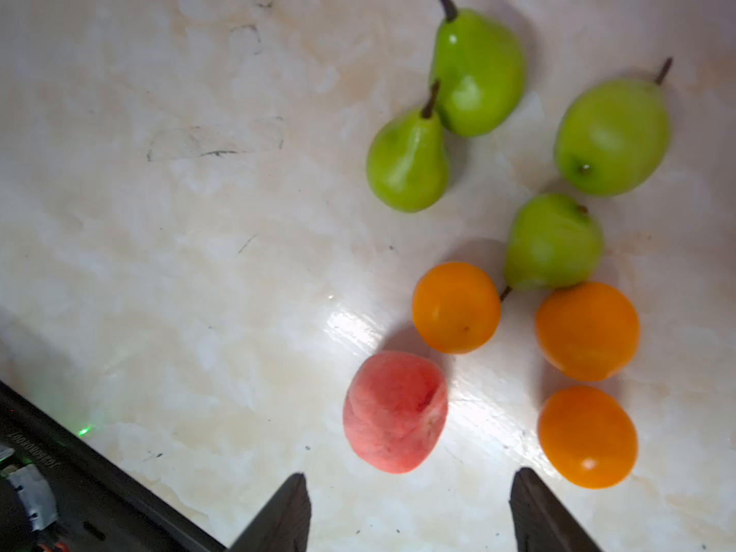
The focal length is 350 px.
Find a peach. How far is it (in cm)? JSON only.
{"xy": [394, 413], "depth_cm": 12.0}
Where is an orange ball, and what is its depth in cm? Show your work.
Location: (456, 295)
Endpoints: (412, 308), (501, 308)
Apparent size = 501 - 412 = 89 px
Physical size: about 3.1 cm
Depth = focal length * physical size / apparent size = 350 * 3.1 / 89 = 12.2 cm
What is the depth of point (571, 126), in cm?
10.5
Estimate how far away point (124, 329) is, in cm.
18.1
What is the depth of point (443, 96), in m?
0.109
